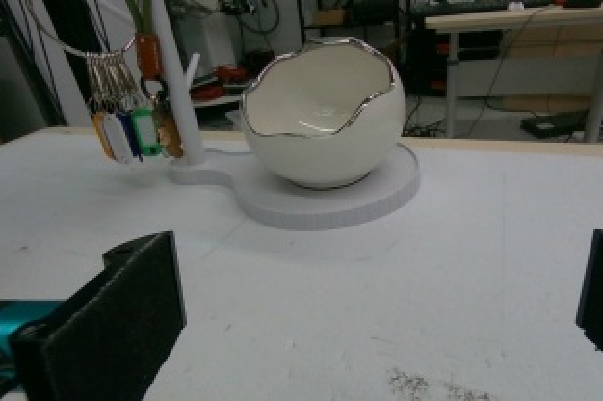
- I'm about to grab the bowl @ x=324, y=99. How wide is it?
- 13.0 centimeters
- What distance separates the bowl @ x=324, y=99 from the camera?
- 38.8 centimeters
